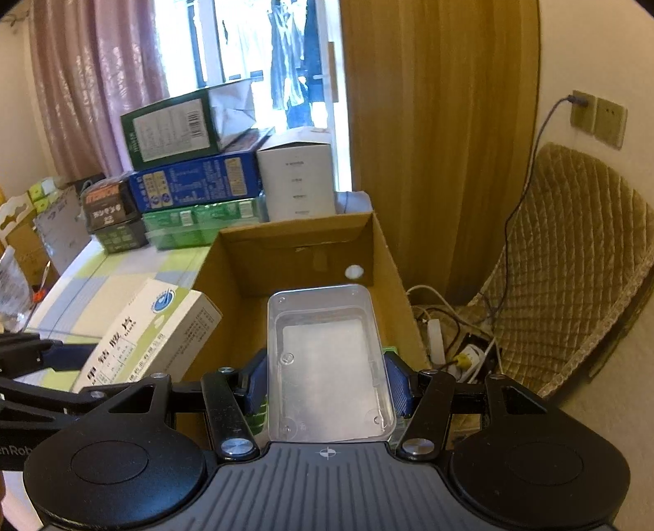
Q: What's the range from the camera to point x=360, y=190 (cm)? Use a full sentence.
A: Measured from the camera, point x=360, y=190 is 74.7 centimeters away.
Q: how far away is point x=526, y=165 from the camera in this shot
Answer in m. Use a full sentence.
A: In camera coordinates, point x=526, y=165 has a depth of 0.691 meters.
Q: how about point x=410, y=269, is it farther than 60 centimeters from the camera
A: Yes
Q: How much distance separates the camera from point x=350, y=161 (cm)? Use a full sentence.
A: In this image, the depth of point x=350, y=161 is roughly 70.7 centimeters.
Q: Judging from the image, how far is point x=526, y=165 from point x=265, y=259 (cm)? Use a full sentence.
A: A string stretched from point x=526, y=165 to point x=265, y=259 would measure 73.6 centimeters.
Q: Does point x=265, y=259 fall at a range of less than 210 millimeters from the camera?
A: No
